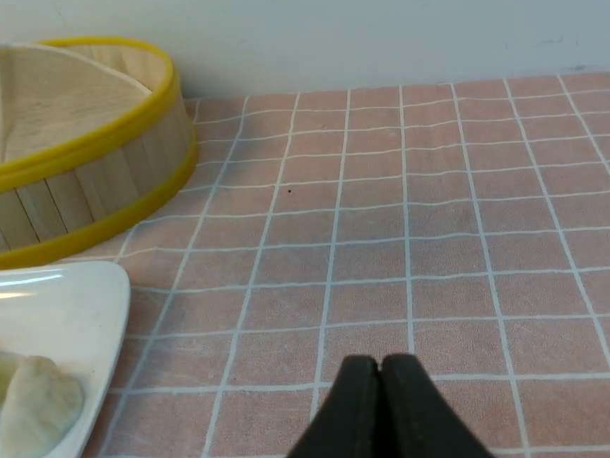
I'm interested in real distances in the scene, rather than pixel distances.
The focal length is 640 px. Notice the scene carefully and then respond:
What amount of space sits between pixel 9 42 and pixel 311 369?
472 mm

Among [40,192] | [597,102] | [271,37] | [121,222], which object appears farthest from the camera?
[271,37]

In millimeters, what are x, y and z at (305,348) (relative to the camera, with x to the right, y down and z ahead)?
(0, 64, 341)

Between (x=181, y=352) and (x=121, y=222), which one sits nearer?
(x=181, y=352)

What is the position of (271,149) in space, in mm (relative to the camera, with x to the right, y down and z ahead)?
(-27, -66, 535)

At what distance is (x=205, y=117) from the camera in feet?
1.984

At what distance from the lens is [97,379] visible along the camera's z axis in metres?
0.325

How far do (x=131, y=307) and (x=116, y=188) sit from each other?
90 mm

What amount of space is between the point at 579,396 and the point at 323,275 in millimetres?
162

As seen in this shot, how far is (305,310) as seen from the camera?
0.366 metres

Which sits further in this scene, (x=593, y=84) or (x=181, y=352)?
(x=593, y=84)

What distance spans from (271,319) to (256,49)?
1.053ft

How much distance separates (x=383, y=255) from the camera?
397 millimetres

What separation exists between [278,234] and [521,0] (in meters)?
0.306

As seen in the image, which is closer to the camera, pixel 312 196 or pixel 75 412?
pixel 75 412

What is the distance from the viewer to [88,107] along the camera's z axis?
0.555 metres

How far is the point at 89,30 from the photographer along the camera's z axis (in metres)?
0.608

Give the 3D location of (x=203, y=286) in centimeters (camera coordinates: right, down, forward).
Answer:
(-6.2, 3.5, 40.0)

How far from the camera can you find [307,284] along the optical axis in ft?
1.261

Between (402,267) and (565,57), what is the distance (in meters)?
0.311

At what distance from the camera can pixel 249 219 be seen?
45.4 cm

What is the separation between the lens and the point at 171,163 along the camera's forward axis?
487mm

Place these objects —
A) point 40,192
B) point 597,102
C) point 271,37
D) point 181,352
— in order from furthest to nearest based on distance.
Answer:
point 271,37, point 597,102, point 40,192, point 181,352
